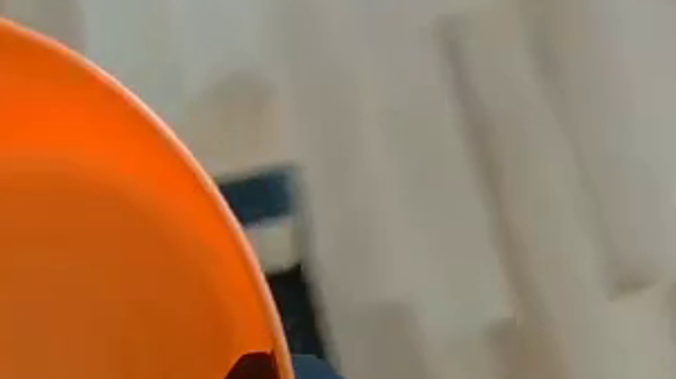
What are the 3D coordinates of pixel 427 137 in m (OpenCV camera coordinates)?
(0.043, -0.025, 0.374)

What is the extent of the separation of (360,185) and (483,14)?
0.108 metres

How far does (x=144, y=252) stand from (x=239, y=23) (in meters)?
0.276

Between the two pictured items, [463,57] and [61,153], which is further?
[463,57]

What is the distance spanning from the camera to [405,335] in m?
0.346

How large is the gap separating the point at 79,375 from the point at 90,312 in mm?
13

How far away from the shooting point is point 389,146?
0.373 meters

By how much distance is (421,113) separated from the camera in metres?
0.378

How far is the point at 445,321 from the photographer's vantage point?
0.348m

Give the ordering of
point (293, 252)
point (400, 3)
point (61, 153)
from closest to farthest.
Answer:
point (61, 153), point (293, 252), point (400, 3)

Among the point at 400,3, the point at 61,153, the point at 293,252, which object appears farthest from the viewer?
the point at 400,3

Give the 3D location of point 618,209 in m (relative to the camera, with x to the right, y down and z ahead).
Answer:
(0.130, 0.011, 0.365)

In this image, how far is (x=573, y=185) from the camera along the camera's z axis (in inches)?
14.49

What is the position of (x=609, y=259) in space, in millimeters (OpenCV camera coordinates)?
(124, 33, 358)

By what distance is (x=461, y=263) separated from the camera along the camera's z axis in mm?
356

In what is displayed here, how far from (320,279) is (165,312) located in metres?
0.220

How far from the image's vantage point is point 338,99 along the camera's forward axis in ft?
1.245

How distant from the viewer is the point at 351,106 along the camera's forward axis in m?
0.379

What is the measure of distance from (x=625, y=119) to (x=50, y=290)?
1.026ft

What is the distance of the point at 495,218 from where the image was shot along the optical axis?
1.190 ft

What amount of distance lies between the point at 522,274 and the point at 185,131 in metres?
0.179

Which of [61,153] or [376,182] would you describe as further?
[376,182]

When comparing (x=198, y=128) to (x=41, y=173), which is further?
(x=198, y=128)
